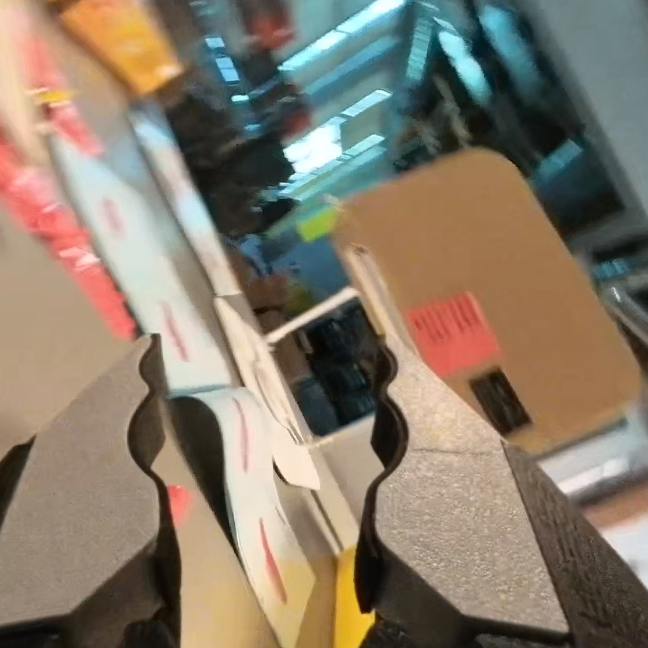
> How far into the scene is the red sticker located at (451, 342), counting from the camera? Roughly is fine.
around 0.52 metres
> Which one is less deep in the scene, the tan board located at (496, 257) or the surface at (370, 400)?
the tan board located at (496, 257)
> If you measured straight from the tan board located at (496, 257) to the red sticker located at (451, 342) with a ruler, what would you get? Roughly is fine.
around 0.12 metres
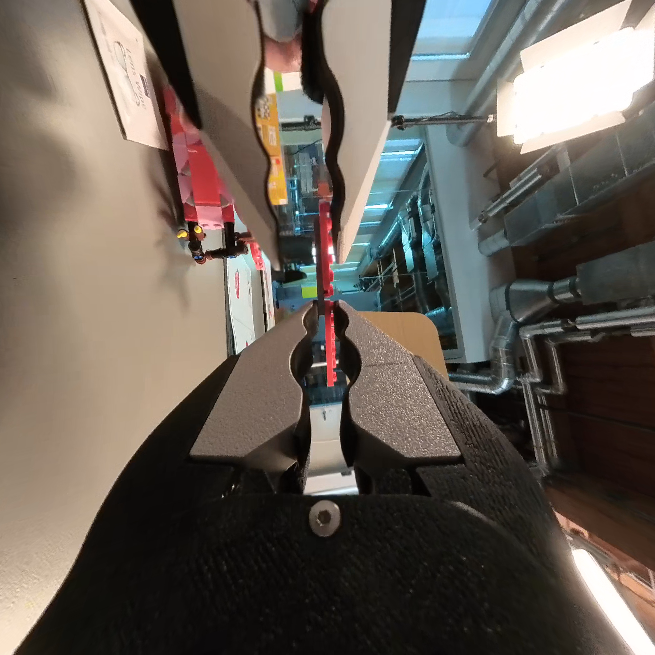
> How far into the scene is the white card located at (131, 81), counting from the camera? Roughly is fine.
around 0.14 metres
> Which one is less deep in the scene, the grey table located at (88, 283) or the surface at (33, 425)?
the surface at (33, 425)
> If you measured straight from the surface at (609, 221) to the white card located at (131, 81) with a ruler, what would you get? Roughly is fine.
around 3.36 metres
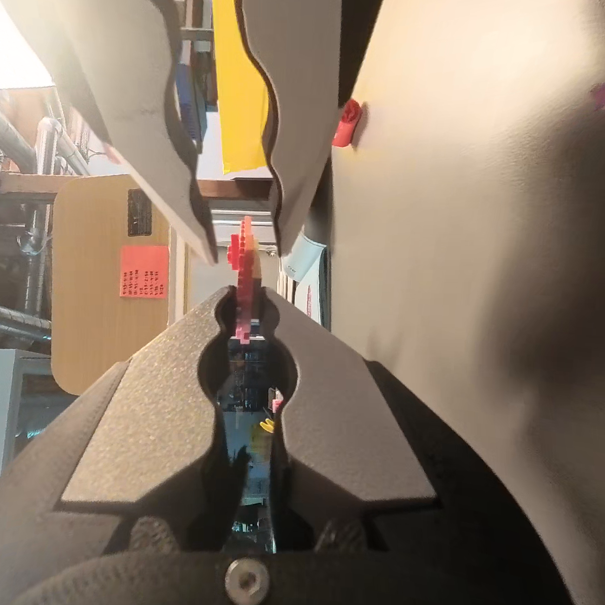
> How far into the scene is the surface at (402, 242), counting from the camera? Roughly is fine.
around 0.18 metres
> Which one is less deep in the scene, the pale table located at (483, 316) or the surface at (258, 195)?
the pale table located at (483, 316)
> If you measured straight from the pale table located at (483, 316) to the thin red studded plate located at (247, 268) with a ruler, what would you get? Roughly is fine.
around 0.07 metres
